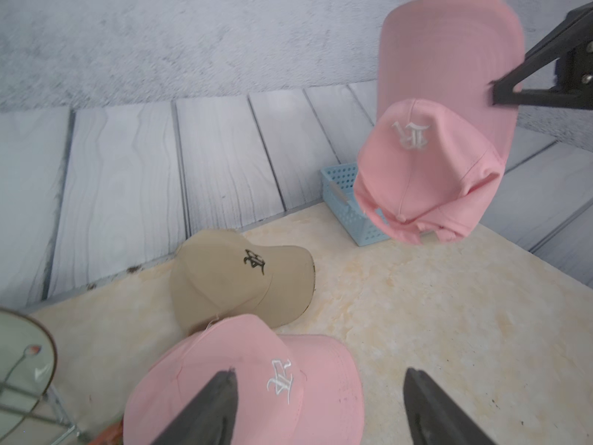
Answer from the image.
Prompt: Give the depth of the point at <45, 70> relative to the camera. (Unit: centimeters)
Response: Approximately 32.1 cm.

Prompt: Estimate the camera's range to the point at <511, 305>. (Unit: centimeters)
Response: Approximately 42.4 cm.

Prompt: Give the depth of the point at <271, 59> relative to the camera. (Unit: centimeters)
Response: Approximately 45.2 cm.

